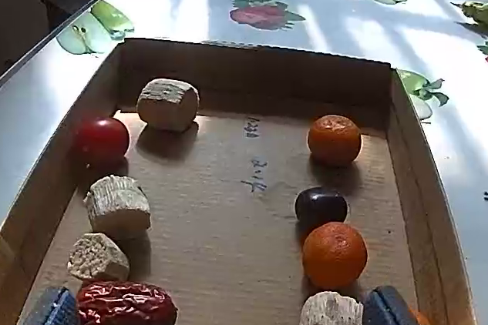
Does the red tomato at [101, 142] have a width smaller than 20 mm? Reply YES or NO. NO
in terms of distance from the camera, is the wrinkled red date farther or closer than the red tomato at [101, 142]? Closer
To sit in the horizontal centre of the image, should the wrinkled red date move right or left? Right
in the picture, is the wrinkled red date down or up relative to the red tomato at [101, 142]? Down
